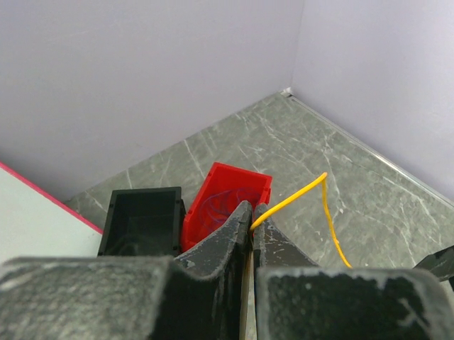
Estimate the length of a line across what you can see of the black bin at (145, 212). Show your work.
Actual span ≈ 12.5 cm
Edge pixels: (106, 221), (182, 221)
Apparent span = 182 - 106 = 76 px
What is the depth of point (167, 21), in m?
0.548
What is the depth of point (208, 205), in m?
0.593
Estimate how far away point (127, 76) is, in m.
0.557
